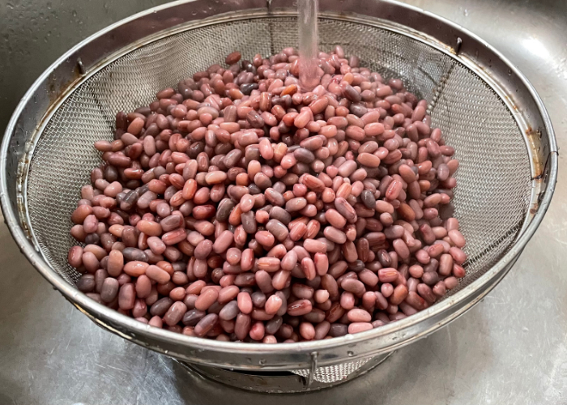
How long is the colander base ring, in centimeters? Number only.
10.5

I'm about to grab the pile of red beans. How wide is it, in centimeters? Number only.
18.4

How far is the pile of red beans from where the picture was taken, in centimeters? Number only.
30.3

